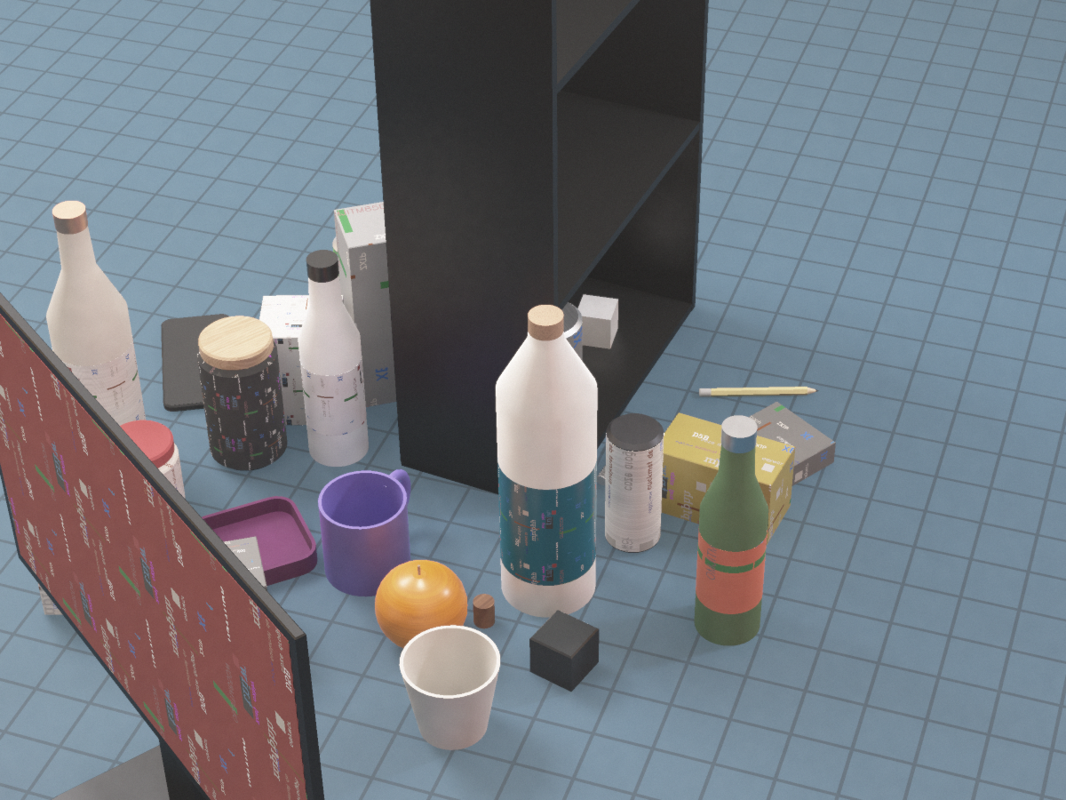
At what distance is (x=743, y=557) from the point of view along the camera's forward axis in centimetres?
184.4

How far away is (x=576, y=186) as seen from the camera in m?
2.069

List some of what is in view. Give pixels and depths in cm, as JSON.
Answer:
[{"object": "pencil", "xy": [756, 391], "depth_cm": 218.7}, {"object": "cup", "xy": [450, 673], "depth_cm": 184.5}]

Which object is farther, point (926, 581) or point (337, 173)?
point (337, 173)

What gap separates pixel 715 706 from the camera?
6.078 feet

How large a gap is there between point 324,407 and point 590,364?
1.017 ft

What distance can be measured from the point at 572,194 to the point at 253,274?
47.6cm

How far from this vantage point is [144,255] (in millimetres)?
2405

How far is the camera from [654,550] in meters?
2.010

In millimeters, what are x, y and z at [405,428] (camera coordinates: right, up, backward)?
(-125, -28, -2078)

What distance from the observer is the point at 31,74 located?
2.730 m

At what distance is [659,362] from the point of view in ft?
7.345

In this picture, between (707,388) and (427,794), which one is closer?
(427,794)

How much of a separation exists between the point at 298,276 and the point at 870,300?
2.083 ft

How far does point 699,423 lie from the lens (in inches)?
80.24

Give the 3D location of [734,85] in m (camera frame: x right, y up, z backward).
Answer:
(0.255, 0.398, -2.686)

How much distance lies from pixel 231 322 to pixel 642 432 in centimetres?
42.7

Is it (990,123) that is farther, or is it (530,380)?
(990,123)
